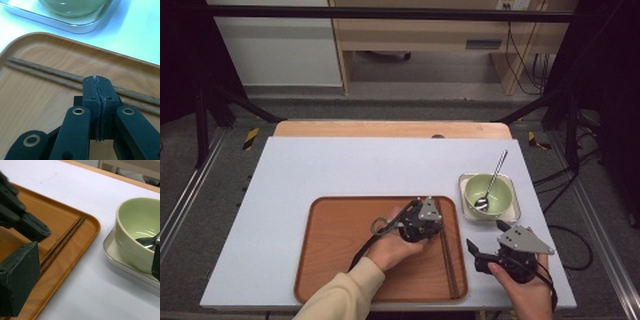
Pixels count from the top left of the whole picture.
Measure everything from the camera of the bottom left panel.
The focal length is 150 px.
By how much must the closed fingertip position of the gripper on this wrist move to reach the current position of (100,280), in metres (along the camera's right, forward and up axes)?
(0.016, 0.075, -0.046)

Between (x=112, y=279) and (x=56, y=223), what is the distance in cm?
13.6

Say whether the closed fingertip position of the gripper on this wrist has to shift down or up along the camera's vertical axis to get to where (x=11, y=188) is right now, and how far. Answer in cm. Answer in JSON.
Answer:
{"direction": "up", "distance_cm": 7.0}

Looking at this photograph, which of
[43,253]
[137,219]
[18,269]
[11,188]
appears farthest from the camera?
[137,219]

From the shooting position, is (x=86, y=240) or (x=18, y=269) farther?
(x=86, y=240)

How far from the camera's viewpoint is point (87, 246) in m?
0.21

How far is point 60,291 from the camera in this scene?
172 millimetres

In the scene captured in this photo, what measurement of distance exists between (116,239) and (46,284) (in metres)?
0.10

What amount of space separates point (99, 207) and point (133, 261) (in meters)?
0.17

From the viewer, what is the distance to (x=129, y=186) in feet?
1.29

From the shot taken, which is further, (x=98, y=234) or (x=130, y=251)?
(x=98, y=234)

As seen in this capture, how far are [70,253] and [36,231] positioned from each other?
5.8 centimetres

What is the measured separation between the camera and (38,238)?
0.19 meters

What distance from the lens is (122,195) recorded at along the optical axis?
0.36m

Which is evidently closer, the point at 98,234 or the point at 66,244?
the point at 66,244

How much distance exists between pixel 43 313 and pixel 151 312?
121 mm

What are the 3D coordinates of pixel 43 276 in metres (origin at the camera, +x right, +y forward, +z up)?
(-0.046, 0.181, -0.045)

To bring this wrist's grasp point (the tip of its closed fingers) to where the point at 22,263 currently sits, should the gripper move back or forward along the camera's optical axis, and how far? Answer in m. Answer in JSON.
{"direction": "back", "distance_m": 0.037}

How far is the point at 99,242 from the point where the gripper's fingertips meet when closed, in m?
0.13

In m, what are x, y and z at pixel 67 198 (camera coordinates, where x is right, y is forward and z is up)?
(-0.027, 0.321, 0.091)

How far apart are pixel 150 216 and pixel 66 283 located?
16.7 cm

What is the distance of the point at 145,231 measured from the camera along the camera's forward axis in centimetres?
23.6

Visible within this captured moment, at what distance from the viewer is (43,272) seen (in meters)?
0.18

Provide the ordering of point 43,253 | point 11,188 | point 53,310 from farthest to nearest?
point 43,253 → point 11,188 → point 53,310

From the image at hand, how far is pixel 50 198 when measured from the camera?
0.29 m

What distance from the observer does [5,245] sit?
0.21 metres

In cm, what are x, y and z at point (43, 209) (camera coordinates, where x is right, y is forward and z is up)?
(-7.1, 28.0, 5.8)
